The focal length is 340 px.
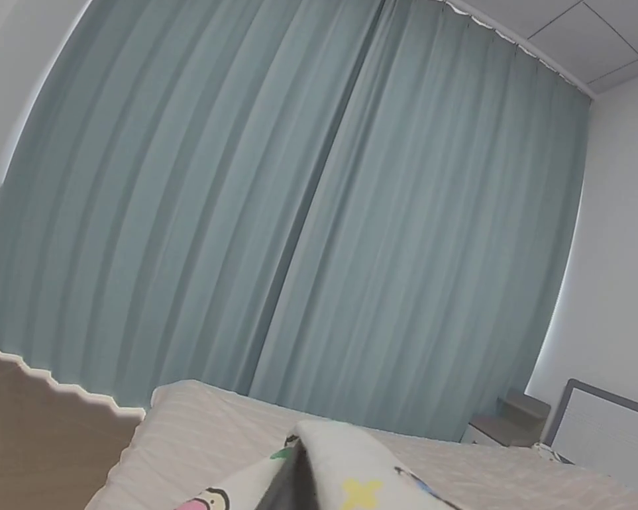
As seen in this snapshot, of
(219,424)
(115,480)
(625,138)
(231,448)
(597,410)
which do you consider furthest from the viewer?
(625,138)

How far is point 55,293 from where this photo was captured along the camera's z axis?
1.489 metres

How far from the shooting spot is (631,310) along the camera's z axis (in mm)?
1394

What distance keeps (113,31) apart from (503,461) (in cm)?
292.8

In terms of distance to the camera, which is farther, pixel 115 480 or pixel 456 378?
pixel 456 378

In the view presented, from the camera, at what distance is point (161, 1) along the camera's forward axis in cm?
154.6

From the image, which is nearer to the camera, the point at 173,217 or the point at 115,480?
the point at 115,480

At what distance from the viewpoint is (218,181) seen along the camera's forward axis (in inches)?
63.78

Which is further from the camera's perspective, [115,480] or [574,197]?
[574,197]

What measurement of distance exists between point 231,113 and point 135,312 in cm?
107.8

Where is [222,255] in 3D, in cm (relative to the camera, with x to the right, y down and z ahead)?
(-45.5, 0.1, 158.3)

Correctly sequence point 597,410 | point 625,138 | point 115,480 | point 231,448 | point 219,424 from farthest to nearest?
point 625,138 → point 597,410 → point 219,424 → point 231,448 → point 115,480

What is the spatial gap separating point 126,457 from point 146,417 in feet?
0.888

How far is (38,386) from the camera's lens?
4.611 feet

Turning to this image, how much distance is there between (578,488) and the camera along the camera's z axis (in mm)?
985

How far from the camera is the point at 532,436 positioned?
5.509 ft

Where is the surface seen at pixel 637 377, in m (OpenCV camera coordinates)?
(1.571, 0.605, 1.234)

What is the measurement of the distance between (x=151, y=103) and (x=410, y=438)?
203.6 cm

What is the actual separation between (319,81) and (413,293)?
1211 mm

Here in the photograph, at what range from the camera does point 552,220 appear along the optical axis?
193.5 cm

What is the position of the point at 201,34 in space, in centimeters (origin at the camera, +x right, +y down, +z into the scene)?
(-63.0, -117.2, 158.6)

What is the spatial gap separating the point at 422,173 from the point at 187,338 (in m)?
1.460

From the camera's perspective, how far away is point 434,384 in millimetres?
1746
